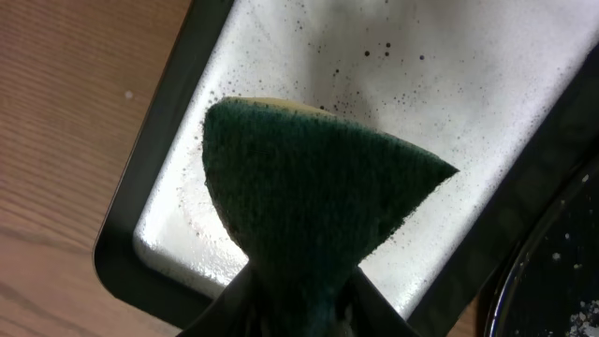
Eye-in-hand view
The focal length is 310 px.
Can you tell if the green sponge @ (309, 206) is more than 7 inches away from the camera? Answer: no
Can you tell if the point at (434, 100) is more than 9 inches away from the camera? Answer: no
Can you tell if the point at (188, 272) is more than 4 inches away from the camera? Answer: yes
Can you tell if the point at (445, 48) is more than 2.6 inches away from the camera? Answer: yes
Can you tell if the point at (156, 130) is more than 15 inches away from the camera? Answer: no
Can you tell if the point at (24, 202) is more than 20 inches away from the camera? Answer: no
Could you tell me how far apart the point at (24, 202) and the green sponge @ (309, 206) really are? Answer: around 9.2 inches
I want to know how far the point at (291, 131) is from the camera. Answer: around 2.7 inches
